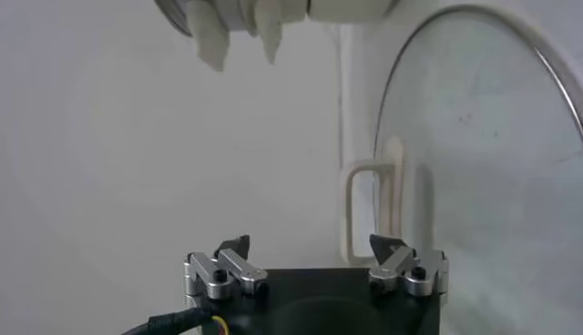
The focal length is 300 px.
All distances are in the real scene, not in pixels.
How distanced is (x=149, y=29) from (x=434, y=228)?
0.655m

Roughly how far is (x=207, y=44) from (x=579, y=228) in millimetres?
277

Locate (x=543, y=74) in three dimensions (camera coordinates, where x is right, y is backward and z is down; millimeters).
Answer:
(112, -132, -44)

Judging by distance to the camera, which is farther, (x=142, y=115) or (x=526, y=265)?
(x=142, y=115)

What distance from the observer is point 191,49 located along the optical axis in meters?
0.628

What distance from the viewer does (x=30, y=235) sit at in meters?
0.682

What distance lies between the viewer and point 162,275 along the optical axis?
68.6 cm

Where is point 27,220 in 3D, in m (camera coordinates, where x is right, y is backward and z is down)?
(-0.602, -0.679, 0.110)

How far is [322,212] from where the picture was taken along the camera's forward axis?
0.674 m

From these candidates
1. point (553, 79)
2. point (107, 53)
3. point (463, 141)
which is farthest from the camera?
point (107, 53)

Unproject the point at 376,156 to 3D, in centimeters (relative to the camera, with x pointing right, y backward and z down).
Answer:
(10.5, -37.0, -2.0)

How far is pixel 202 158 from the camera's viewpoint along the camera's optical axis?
2.151ft

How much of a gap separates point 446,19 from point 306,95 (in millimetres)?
448

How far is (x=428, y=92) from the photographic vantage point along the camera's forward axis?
236 millimetres

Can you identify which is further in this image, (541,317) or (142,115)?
(142,115)

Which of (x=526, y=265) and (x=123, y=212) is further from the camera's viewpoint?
(x=123, y=212)

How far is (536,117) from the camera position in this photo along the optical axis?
13.6 cm

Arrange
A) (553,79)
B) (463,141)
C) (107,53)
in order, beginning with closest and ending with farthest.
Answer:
(553,79), (463,141), (107,53)

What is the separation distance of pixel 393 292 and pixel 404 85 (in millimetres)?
197

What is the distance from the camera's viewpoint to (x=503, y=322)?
16.4 cm

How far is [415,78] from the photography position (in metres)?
0.255

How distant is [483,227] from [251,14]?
0.806ft

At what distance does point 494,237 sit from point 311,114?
0.511m
